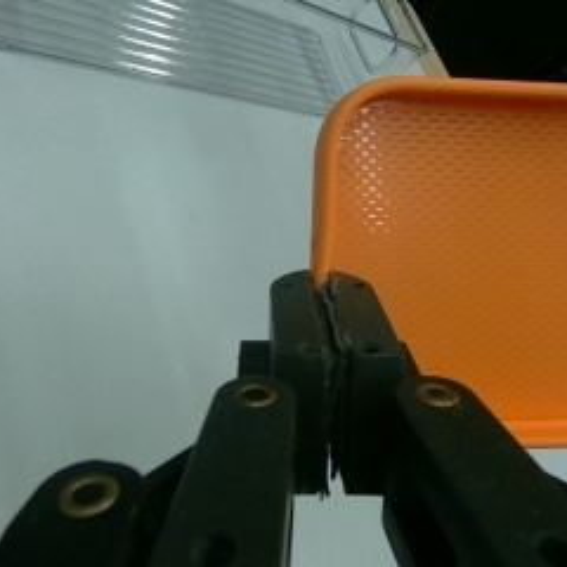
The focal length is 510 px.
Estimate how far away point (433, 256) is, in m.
0.100
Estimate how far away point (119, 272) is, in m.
0.222
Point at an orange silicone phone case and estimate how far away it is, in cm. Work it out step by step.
Pixel: (546, 213)
Opposite edges: (543, 86), (543, 445)
Size in pixels = 445 - 86 = 359 px
True size ~ 7.1 cm
Distance = focal length * true size / size in pixels = 510 * 7.1 / 359 = 10.1 cm
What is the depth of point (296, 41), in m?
0.386
